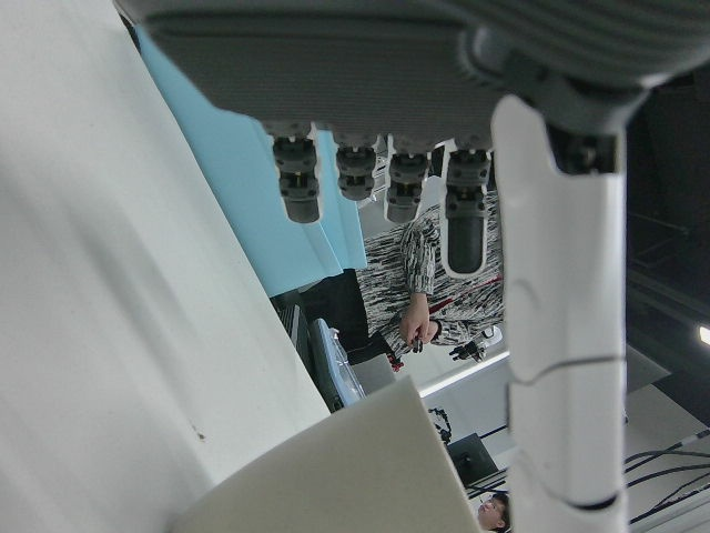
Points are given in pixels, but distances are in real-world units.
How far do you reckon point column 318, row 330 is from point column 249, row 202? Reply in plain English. Looks like 0.352 m.
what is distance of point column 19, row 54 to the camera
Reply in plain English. Depth: 0.245 m.
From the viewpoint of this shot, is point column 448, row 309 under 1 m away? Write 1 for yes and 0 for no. 0
